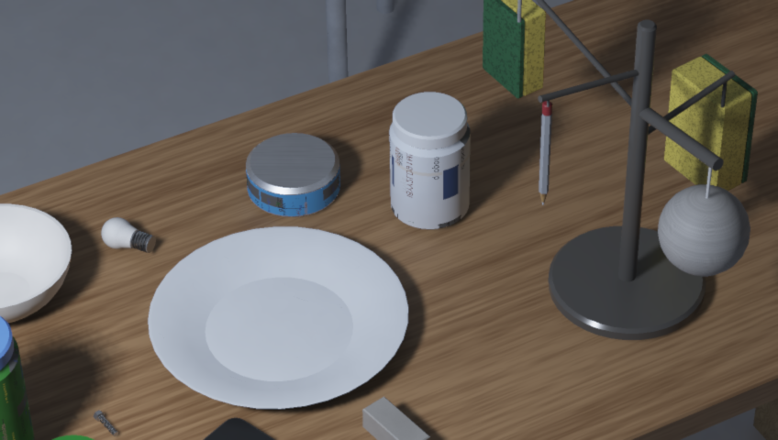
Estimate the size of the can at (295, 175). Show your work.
True size ≈ 8.4 cm
Endpoints: (246, 175), (339, 175)
Apparent size = 339 − 246 = 93 px
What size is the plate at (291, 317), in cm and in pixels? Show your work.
True size ≈ 21.9 cm
Endpoints: (149, 317), (407, 317)
Apparent size = 407 − 149 = 258 px
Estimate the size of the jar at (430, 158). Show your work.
True size ≈ 12.2 cm
Endpoints: (430, 92), (430, 228)
Apparent size = 228 − 92 = 136 px
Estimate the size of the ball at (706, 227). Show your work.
True size ≈ 7.2 cm
Endpoints: (672, 262), (736, 198)
Apparent size = √((736 − 672)² + (262 − 198)²) = 91 px
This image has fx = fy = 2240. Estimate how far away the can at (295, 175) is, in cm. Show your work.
Distance = focal length × true size ÷ apparent size = 2240 × 8.4 ÷ 93 = 202.3 cm
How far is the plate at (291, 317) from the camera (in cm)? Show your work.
Distance = focal length × true size ÷ apparent size = 2240 × 21.9 ÷ 258 = 190.1 cm
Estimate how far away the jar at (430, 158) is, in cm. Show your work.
Distance = focal length × true size ÷ apparent size = 2240 × 12.2 ÷ 136 = 200.9 cm
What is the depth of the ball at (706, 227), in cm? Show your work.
Distance = focal length × true size ÷ apparent size = 2240 × 7.2 ÷ 91 = 177.2 cm
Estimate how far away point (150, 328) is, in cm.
188.5
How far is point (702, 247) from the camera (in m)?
1.773
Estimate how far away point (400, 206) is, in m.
1.994
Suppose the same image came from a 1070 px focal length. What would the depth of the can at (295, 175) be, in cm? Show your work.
Distance = focal length × true size ÷ apparent size = 1070 × 8.4 ÷ 93 = 96.6 cm
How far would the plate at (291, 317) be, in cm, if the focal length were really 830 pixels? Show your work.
Distance = focal length × true size ÷ apparent size = 830 × 21.9 ÷ 258 = 70.5 cm
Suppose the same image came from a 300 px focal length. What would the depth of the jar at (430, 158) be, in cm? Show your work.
Distance = focal length × true size ÷ apparent size = 300 × 12.2 ÷ 136 = 26.9 cm
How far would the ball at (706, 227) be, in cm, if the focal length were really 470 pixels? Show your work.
Distance = focal length × true size ÷ apparent size = 470 × 7.2 ÷ 91 = 37.2 cm
